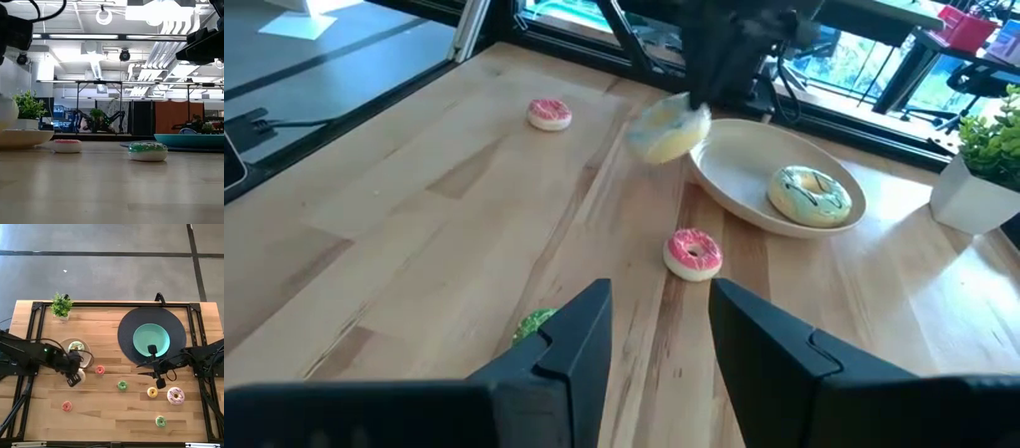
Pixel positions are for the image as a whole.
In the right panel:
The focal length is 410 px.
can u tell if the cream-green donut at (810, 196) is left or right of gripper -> right
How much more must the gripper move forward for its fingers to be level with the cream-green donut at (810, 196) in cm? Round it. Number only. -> 28
